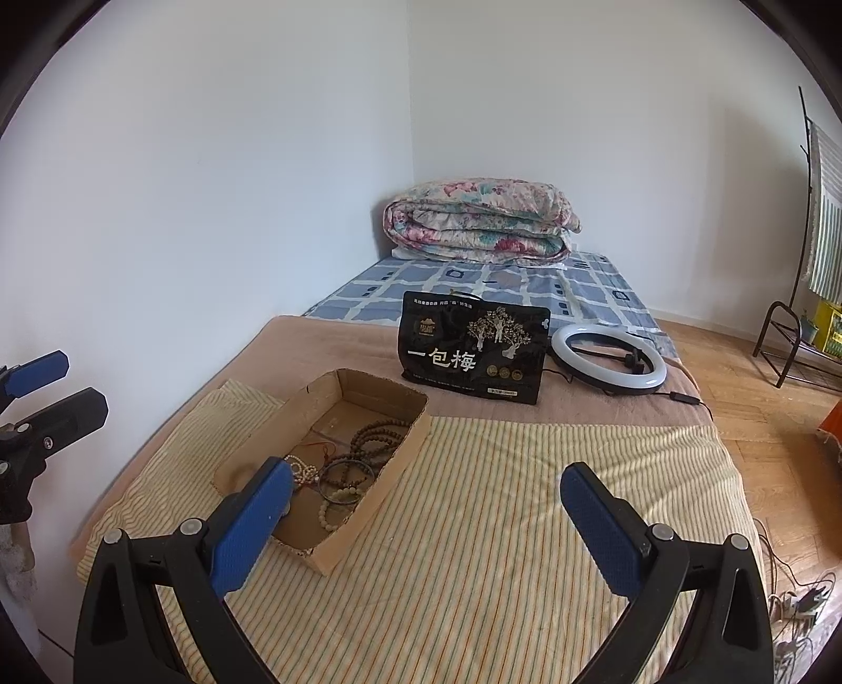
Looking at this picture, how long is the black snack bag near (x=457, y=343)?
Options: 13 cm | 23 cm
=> 23 cm
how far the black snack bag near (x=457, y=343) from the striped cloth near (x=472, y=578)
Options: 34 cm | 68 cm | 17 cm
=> 34 cm
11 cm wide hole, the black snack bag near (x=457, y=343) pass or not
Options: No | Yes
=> No
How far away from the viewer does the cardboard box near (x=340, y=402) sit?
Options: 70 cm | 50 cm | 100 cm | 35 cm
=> 50 cm
